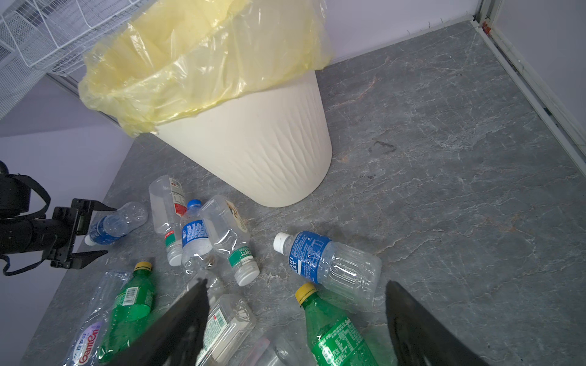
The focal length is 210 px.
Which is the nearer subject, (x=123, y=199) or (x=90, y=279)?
(x=90, y=279)

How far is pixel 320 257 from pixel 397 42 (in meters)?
0.533

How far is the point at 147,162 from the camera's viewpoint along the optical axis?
693 mm

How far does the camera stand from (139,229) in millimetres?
548

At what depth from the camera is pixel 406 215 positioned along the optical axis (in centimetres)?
32.8

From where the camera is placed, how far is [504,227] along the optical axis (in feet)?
0.911

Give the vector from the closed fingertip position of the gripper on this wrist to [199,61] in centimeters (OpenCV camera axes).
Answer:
(-7.5, -13.6, 6.8)

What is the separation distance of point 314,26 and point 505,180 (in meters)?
0.339

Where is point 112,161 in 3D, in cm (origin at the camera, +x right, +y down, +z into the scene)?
(-67.5, -5.2, 75.1)

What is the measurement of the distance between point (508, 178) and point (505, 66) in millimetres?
230

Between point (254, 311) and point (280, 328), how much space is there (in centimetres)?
5.3

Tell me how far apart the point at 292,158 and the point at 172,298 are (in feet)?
1.215

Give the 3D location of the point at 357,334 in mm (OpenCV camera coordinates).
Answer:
(74, 180, 249)

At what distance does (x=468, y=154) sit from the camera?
0.337 metres

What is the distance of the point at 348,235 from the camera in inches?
13.65

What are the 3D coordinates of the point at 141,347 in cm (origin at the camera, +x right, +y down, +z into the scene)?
(-4.5, 4.6, 5.9)

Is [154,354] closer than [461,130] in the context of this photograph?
Yes

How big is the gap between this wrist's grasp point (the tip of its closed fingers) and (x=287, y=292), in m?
0.279

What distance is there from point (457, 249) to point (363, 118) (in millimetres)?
280

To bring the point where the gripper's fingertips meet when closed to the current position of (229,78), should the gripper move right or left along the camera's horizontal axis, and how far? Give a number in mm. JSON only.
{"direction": "left", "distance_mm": 57}

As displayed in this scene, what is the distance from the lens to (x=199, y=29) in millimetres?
349

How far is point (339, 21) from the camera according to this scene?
525mm

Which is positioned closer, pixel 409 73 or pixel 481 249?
pixel 481 249

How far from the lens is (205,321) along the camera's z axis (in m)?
0.094

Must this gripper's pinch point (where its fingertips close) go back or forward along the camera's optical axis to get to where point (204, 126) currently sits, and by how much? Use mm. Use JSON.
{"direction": "forward", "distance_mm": 117}

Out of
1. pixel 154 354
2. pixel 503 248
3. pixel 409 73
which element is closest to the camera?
pixel 154 354

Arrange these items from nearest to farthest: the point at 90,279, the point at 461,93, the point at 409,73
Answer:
1. the point at 461,93
2. the point at 409,73
3. the point at 90,279
